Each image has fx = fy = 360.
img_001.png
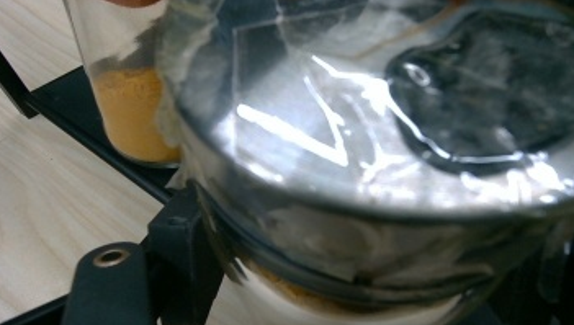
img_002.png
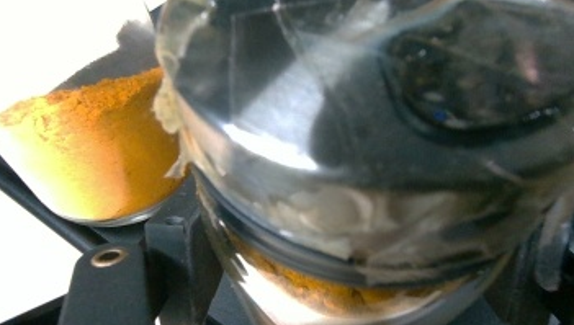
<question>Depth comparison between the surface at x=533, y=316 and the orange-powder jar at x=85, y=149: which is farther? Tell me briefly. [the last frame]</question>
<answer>The orange-powder jar at x=85, y=149, I'd say.</answer>
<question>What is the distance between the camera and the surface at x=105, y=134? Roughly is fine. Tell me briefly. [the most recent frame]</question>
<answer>The camera is 0.11 metres from the surface at x=105, y=134.</answer>
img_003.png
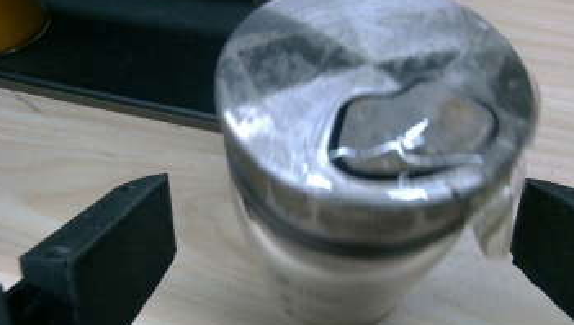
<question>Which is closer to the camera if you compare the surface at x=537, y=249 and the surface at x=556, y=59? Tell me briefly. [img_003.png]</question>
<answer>That's the surface at x=537, y=249.</answer>
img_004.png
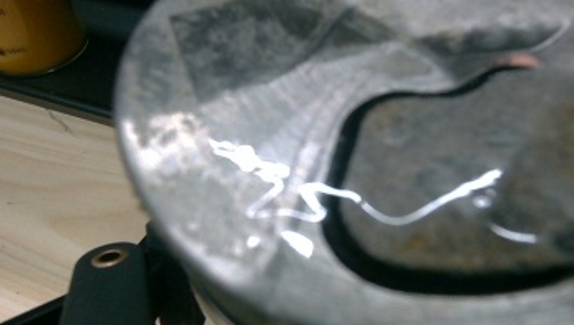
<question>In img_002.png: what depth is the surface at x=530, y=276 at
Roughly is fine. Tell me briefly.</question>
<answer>Somewhere near 0.06 metres.</answer>
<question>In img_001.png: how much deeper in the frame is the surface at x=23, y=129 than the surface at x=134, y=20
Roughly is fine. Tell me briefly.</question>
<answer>By about 0.09 metres.</answer>
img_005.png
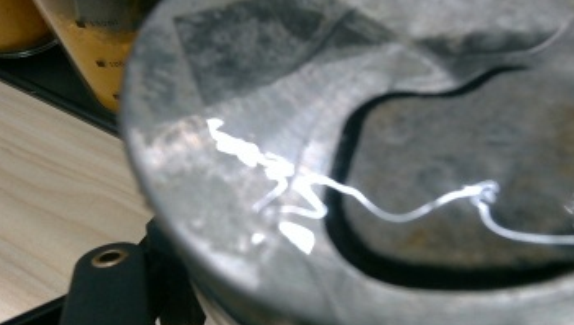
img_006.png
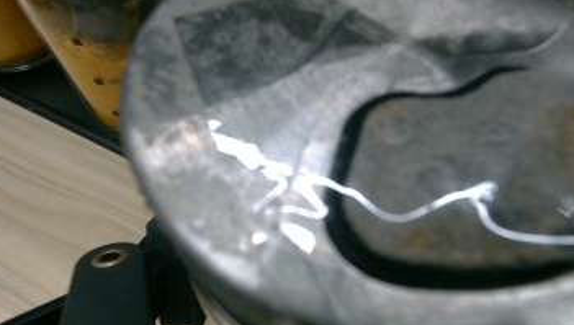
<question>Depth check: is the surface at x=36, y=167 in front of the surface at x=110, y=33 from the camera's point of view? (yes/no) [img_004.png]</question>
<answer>Yes</answer>
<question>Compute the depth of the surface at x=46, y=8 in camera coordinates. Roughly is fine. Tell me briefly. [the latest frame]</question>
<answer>0.14 metres or so.</answer>
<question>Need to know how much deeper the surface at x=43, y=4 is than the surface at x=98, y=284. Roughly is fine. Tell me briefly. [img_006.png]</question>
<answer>I'd say 0.08 metres.</answer>
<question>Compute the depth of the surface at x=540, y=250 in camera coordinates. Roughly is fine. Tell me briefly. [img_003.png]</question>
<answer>It's roughly 0.07 metres from the lens.</answer>
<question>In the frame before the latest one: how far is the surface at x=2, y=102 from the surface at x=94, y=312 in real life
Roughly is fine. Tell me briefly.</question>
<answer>About 0.23 metres.</answer>
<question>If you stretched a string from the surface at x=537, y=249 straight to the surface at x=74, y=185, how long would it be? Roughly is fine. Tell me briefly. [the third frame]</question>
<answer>It's about 0.19 metres.</answer>
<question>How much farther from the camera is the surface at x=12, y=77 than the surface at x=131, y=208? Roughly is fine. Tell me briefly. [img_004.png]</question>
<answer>Something like 0.04 metres.</answer>
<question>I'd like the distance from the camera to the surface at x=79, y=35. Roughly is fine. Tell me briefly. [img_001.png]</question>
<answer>That's 0.15 metres.</answer>
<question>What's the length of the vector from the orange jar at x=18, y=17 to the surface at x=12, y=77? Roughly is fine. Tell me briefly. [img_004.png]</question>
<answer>Best guess: 0.04 metres.</answer>
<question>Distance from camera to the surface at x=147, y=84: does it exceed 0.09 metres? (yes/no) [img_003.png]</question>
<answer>Yes</answer>
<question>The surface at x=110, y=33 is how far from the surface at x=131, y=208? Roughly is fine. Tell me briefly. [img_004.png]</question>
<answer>About 0.13 metres apart.</answer>
